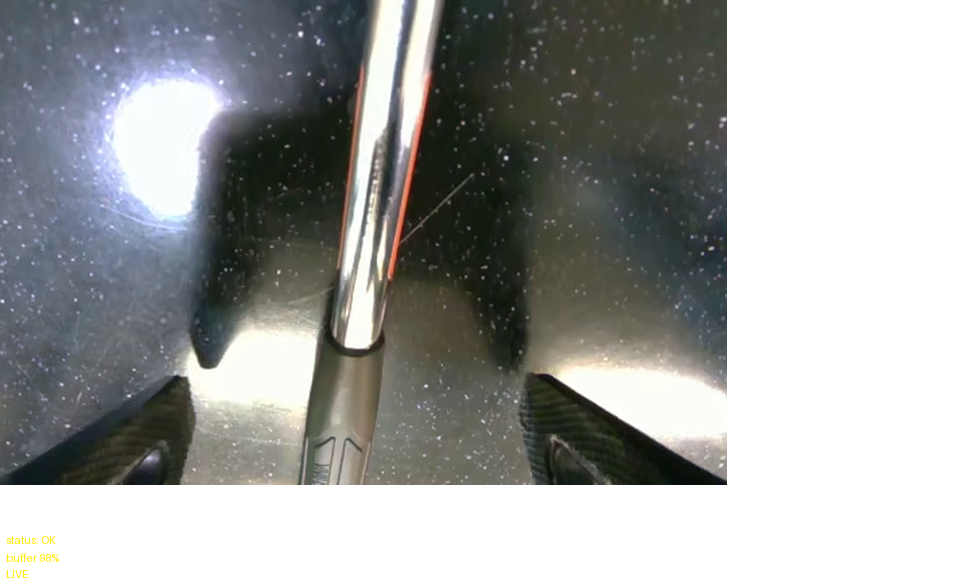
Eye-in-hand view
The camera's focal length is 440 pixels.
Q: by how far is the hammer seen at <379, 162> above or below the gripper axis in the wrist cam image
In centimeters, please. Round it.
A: up 5 cm
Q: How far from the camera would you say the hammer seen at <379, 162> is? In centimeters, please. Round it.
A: 7 cm
